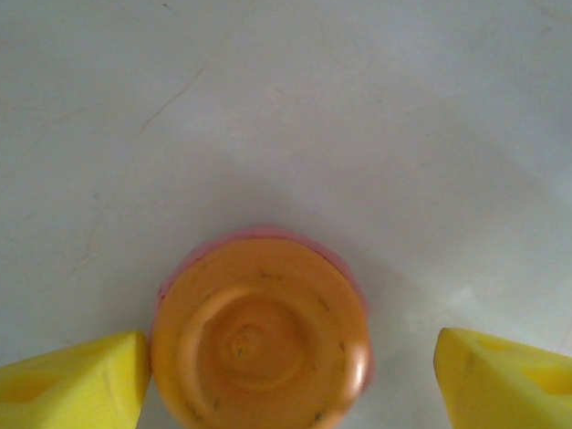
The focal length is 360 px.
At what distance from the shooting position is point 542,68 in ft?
0.38

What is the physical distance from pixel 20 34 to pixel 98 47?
20 millimetres

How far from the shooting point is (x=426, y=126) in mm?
112

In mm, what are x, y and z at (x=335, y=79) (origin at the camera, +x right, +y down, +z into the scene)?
(15, -41, 108)

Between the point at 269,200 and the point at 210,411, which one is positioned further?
the point at 269,200

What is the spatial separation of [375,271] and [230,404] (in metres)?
0.06

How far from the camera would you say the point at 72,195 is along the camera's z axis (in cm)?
10.1

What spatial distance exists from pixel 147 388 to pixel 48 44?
0.10 m

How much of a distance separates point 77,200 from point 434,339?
0.383 feet

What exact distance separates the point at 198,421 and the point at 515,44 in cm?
14.5

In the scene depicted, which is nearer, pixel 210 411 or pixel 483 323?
pixel 210 411

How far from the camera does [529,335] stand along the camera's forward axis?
11.9 cm

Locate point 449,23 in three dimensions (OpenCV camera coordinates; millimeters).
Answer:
(52, -60, 112)

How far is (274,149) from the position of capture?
0.351ft

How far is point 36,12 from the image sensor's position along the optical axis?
98 mm

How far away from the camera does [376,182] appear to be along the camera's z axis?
11.1cm

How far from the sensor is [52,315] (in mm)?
101

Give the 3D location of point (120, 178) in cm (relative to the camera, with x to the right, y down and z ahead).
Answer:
(-4.7, -1.0, 10.2)

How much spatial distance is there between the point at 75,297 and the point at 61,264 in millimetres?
10

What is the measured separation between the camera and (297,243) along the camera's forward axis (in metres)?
0.10

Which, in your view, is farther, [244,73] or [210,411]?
[244,73]
